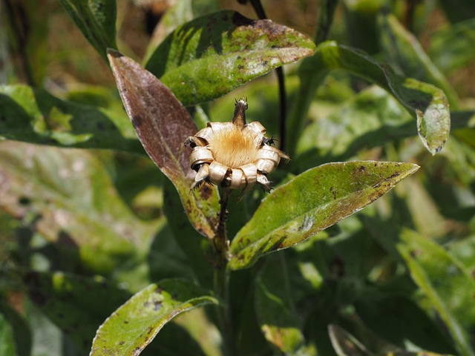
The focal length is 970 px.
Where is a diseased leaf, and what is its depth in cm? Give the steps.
Pixel: (312, 205)
Opposite edges: (231, 248), (412, 164)
Size in the image = √((412 − 231)² + (248 − 164)²) = 200 px
Physical size ≈ 5.5 cm
Distance = focal length × physical size / size in the image = 970 × 5.5 / 200 = 26.7 cm
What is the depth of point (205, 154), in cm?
25.0
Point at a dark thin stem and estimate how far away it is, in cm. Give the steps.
Pixel: (282, 108)
Opposite edges: (280, 67), (284, 151)
Size in the image = √((284 − 280)² + (151 − 67)²) = 84 px
Physical size ≈ 2.9 cm
Distance = focal length × physical size / size in the image = 970 × 2.9 / 84 = 33.5 cm
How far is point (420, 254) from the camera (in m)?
0.349
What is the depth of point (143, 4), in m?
0.416
